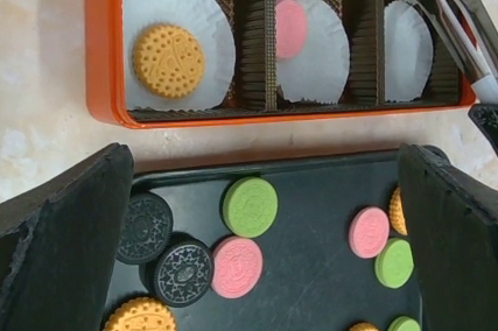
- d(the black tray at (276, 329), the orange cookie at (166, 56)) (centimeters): 23
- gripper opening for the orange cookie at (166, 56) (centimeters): 5
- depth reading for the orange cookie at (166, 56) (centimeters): 33
